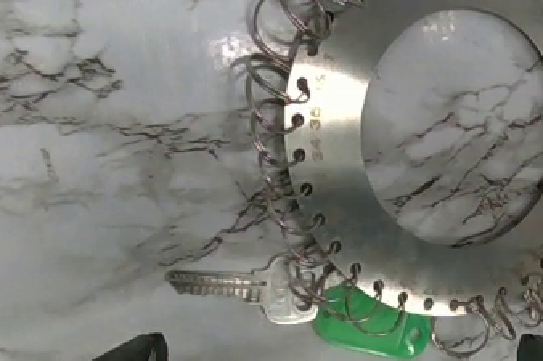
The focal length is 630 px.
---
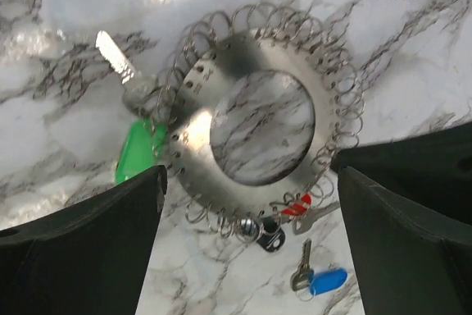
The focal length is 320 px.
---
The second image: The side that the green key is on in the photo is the left.
